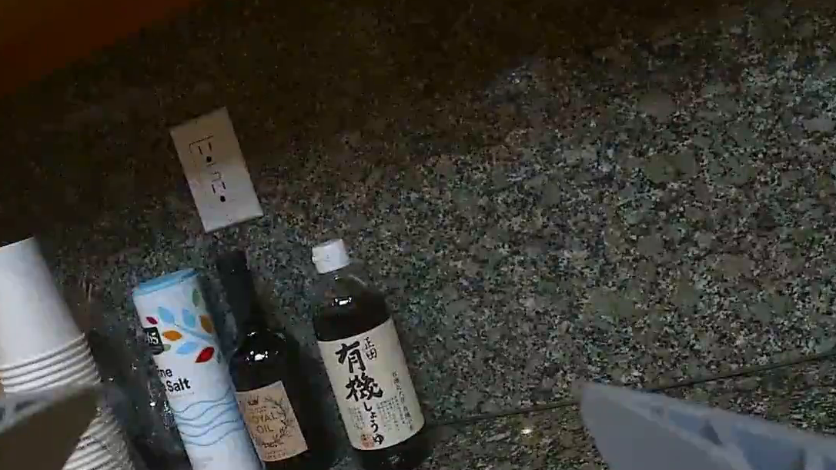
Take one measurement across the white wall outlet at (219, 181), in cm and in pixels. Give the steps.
True size ≈ 11.0 cm
Edge pixels: (197, 118), (234, 223)
Apparent size = √((234 - 197)² + (223 - 118)²) = 111 px
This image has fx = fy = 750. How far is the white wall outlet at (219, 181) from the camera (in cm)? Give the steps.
Distance from the camera = focal length × true size / apparent size = 750 × 11.0 / 111 = 74.3 cm
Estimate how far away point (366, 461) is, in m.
0.64
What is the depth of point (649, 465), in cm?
9.4
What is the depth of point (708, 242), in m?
0.59
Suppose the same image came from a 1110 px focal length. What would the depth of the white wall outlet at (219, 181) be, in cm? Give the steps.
Distance from the camera = focal length × true size / apparent size = 1110 × 11.0 / 111 = 110.0 cm
